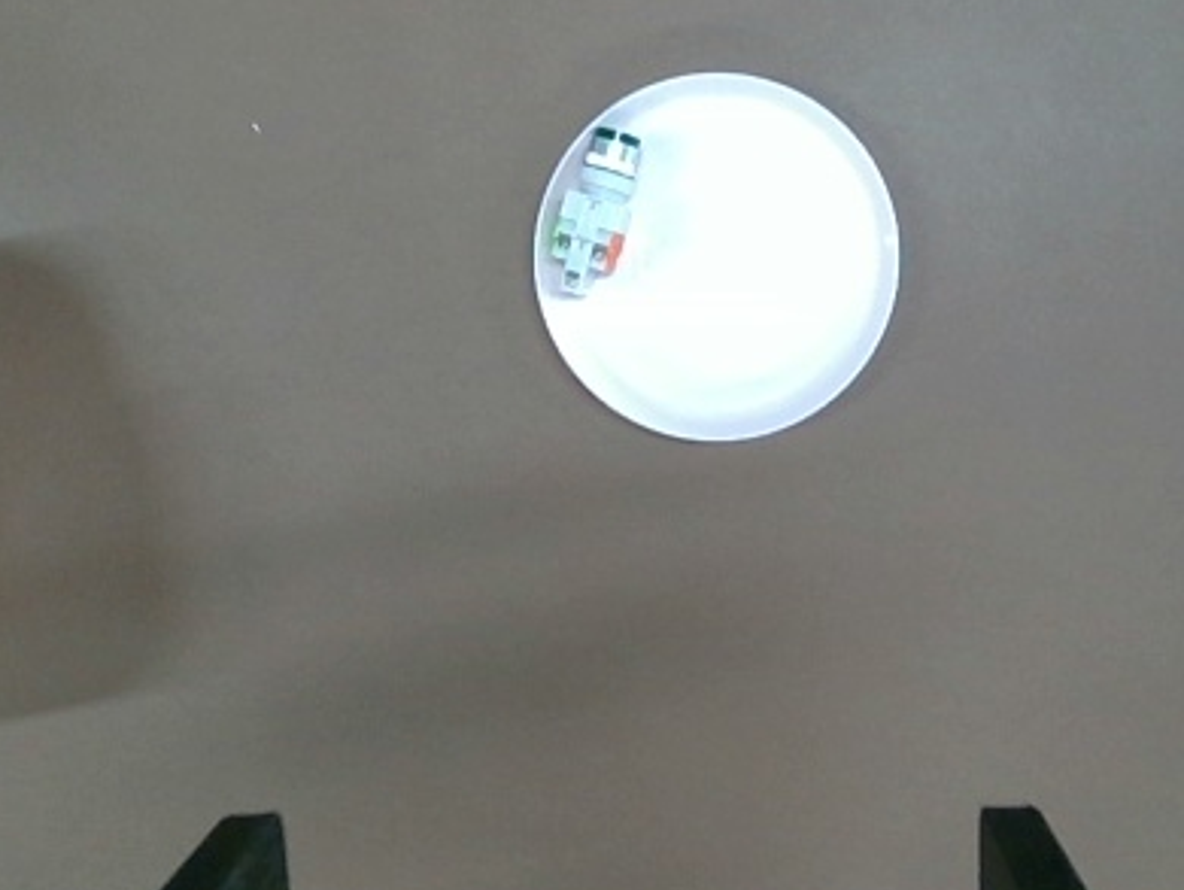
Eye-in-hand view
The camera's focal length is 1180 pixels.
Operator: Grasp planning: width of the plate in inches? Answer in a sentence.
Robot: The plate measures 7.2 inches across.
Operator: Checking: how far is the plate from my camera right now in inches? Answer in a sentence.
Robot: The scene depth at the plate is 24.1 inches.
